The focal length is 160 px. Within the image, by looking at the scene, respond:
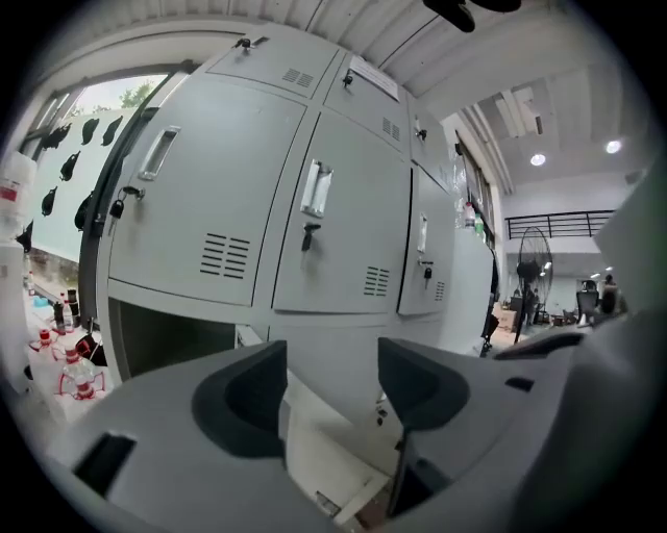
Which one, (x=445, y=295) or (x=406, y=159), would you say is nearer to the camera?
(x=406, y=159)

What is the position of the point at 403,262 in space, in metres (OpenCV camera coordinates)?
(0.169, -0.008, 0.367)

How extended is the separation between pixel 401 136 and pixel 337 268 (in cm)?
45.6

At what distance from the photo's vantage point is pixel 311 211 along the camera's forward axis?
25.1 cm

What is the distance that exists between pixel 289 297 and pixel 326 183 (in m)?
0.210

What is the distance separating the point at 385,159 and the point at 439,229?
0.280 metres

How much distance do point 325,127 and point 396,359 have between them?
394 mm

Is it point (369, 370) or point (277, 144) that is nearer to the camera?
point (277, 144)

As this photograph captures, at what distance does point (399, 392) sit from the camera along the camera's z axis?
0.062 meters

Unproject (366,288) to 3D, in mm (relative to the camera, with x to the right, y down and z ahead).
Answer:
(64, 46, 314)

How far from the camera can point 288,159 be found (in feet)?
0.780

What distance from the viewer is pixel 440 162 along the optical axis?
480mm

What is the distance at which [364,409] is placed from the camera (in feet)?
1.096

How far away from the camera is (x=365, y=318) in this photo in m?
0.317

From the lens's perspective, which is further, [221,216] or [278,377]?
[221,216]

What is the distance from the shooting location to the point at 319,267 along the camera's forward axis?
265mm

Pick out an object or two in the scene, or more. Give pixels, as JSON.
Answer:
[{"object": "door", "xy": [323, 468]}]

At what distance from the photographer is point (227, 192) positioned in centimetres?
19.9
